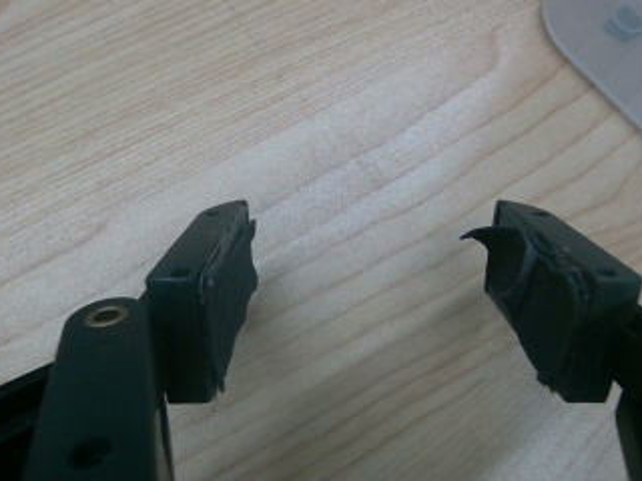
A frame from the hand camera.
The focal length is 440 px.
**Which sits further from the lens, the point at x=115, y=49 or the point at x=418, y=375?**
That would be the point at x=115, y=49.

**How much distance separates the camera from the point at x=614, y=341 in m?**
Roughly 0.069m.

**In this picture, how far from the camera is the point at x=530, y=71 in m?**
Its depth is about 0.133m.

**Tell me how far into the scene the point at x=171, y=83 sits, measured from the camera. [m]**
Estimated at 0.135m.

**Depth estimate for the point at x=253, y=215, please. [m]**
Around 0.118m.

**What is the distance between the camera and the point at x=588, y=233 in m?**
About 0.114m from the camera.

